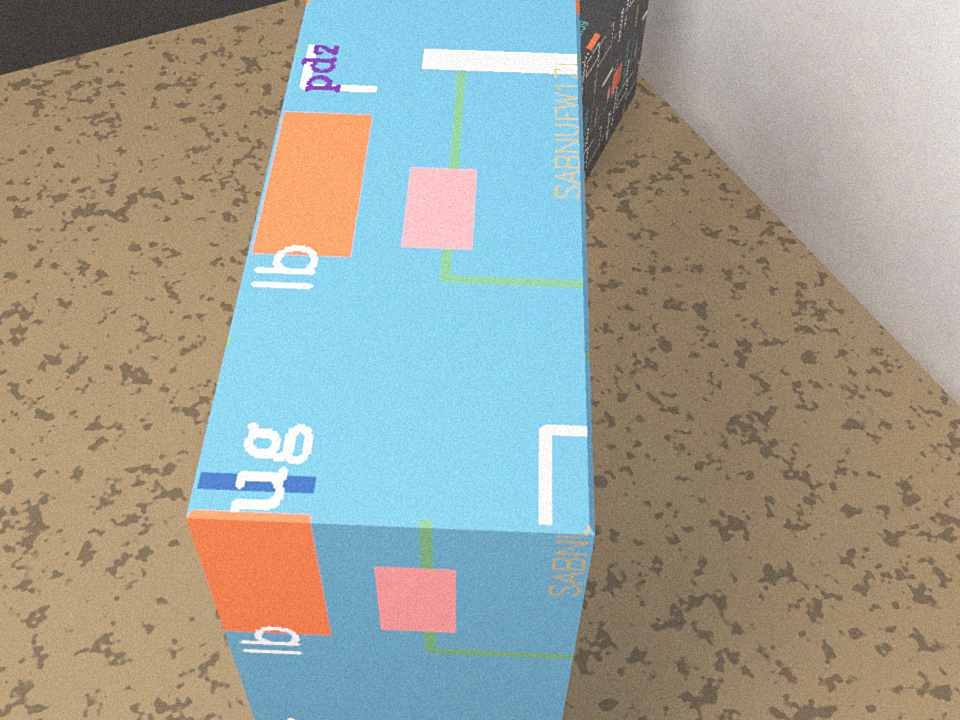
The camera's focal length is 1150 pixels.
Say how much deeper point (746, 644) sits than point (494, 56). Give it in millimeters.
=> 270 mm, approximately.
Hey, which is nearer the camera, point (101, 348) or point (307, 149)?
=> Closer: point (307, 149)
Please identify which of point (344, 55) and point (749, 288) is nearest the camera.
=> Point (344, 55) is the nearer one.
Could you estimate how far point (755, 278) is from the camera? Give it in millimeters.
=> Maybe 617 mm.
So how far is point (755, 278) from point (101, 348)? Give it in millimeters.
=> About 343 mm, straight-line.
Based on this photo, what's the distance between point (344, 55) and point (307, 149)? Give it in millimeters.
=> Somewhere around 27 mm.
